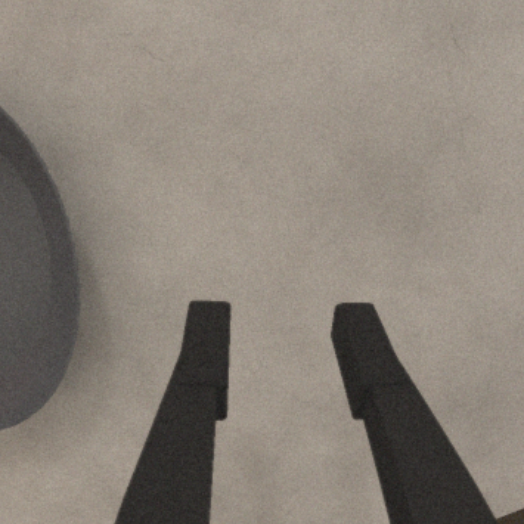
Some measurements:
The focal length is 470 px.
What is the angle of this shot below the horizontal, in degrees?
75
